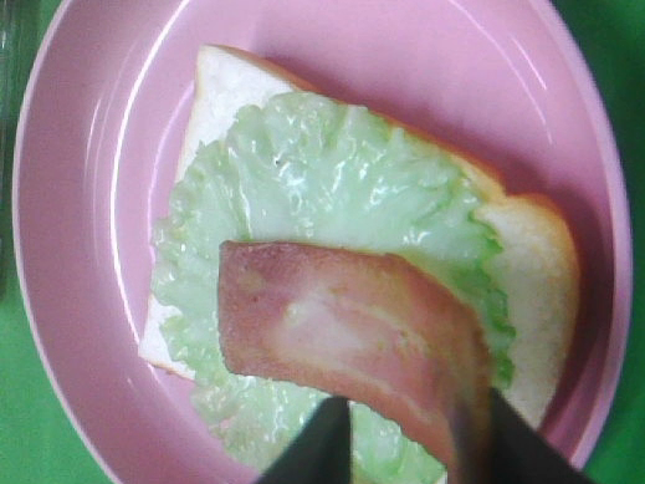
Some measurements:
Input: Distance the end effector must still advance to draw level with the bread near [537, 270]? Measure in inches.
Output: 1.4 inches
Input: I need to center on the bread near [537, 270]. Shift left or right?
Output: right
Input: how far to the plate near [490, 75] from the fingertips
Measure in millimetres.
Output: 97 millimetres
